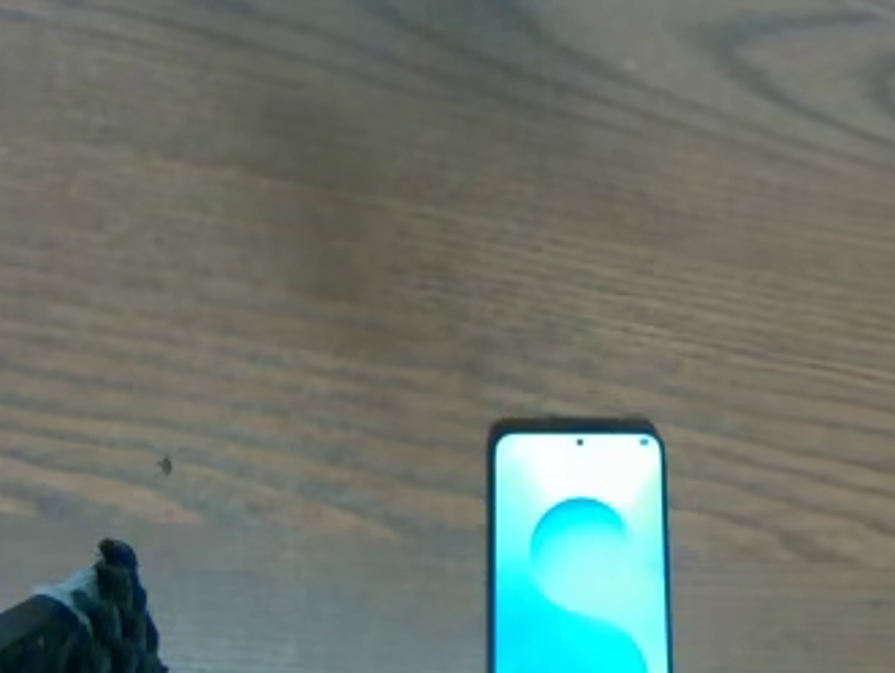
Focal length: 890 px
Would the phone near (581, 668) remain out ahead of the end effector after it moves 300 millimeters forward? no
